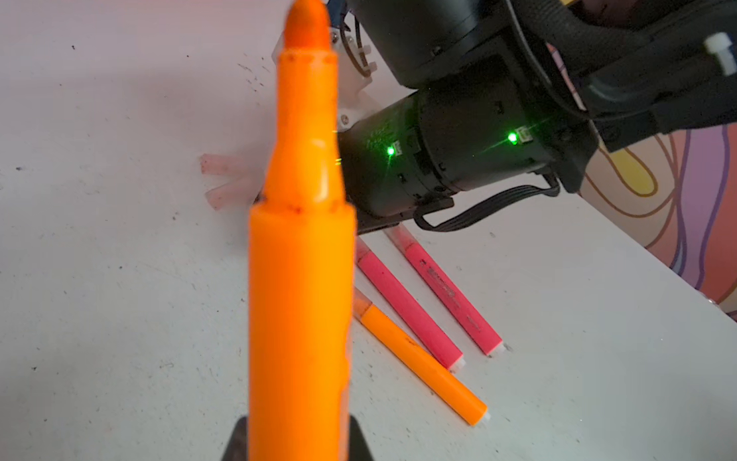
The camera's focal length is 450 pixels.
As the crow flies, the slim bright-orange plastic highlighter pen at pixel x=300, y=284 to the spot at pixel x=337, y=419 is 22 mm.
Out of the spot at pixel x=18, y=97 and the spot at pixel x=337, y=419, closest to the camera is the spot at pixel x=337, y=419.
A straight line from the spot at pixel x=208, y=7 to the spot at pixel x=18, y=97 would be 287 mm long.
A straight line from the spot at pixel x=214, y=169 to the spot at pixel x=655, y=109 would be 285 mm long.
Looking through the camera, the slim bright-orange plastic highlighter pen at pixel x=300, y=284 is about 60 mm away.
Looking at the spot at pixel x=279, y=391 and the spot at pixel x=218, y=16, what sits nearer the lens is the spot at pixel x=279, y=391.
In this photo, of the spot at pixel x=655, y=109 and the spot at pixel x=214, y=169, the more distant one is the spot at pixel x=214, y=169.
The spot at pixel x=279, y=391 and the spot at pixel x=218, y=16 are 558 mm apart.
